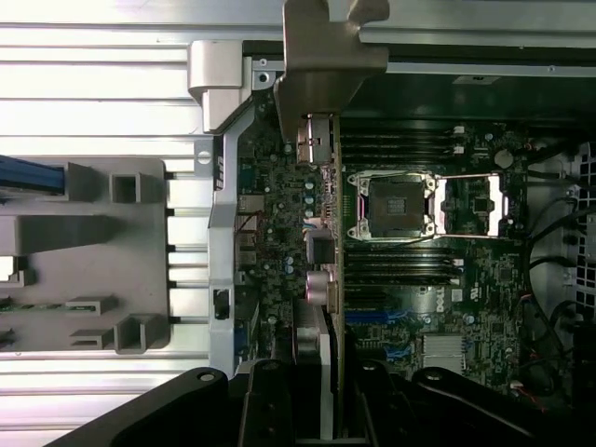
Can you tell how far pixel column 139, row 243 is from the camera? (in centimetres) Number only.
39.6
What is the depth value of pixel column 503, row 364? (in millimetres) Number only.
394
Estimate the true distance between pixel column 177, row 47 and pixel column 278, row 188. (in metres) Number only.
0.191
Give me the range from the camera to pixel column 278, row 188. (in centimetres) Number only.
38.2
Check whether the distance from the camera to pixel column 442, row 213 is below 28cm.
No
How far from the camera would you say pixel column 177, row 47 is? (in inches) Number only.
15.5
